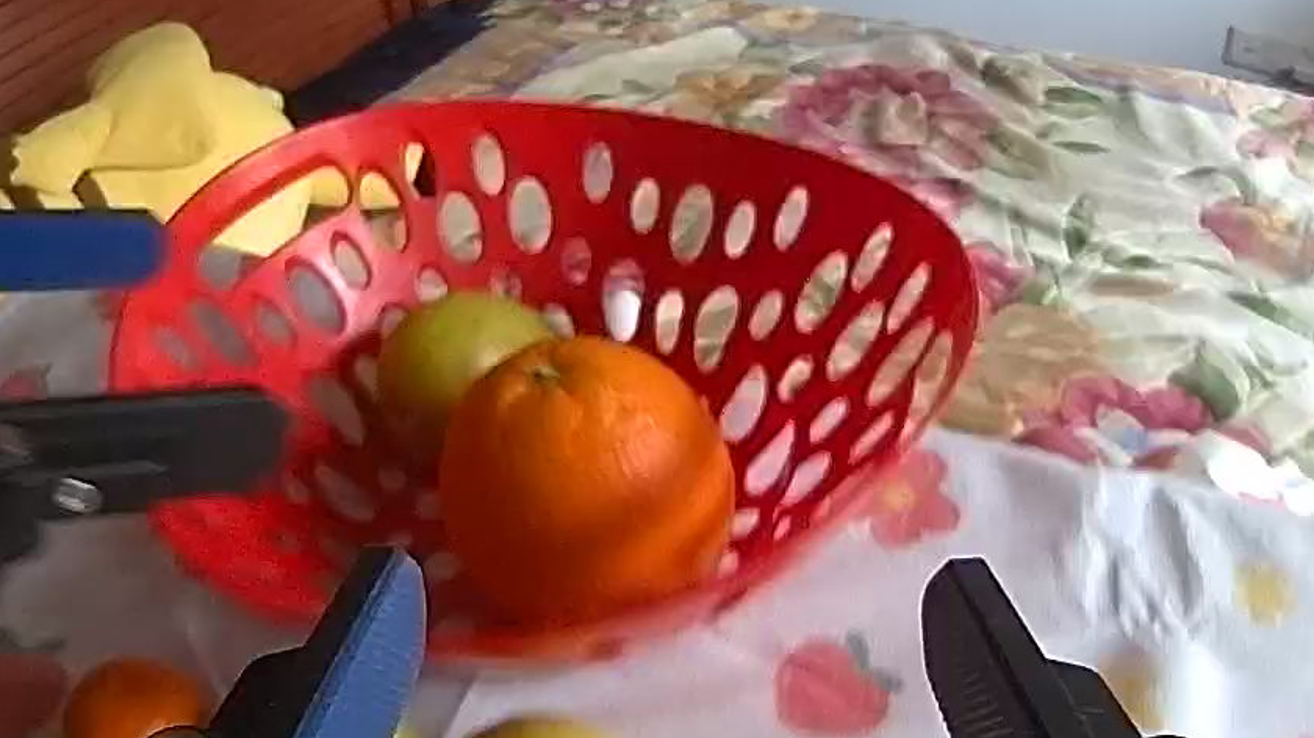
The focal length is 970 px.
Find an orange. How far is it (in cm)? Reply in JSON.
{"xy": [581, 474], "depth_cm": 22.7}
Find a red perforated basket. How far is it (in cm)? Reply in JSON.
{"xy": [815, 304], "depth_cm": 31.8}
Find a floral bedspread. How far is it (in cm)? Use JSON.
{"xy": [1197, 255], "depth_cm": 86.5}
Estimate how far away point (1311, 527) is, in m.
0.280
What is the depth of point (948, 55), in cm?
121.7
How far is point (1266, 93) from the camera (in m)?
1.094
